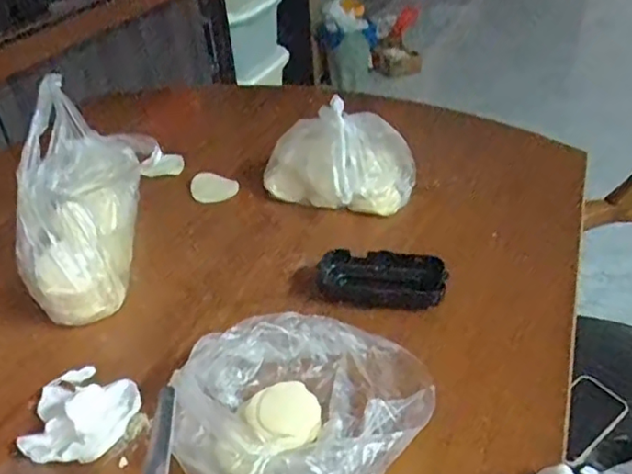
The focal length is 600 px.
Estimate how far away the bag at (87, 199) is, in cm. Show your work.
Endpoints: (46, 74), (76, 326)
True size: about 23.0 cm
Size in pixels = sqrt((76 - 46)^2 + (326 - 74)^2) = 254 px
Depth = focal length * true size / size in pixels = 600 * 23.0 / 254 = 54.3 cm
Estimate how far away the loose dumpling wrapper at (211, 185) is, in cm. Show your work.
Endpoints: (189, 187), (239, 187)
True size: about 5.7 cm
Size in pixels = 239 - 189 = 50 px
Depth = focal length * true size / size in pixels = 600 * 5.7 / 50 = 68.4 cm
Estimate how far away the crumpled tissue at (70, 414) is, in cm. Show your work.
Endpoints: (18, 449), (136, 383)
True size: about 9.6 cm
Size in pixels = sqrt((136 - 18)^2 + (449 - 383)^2) = 135 px
Depth = focal length * true size / size in pixels = 600 * 9.6 / 135 = 42.7 cm
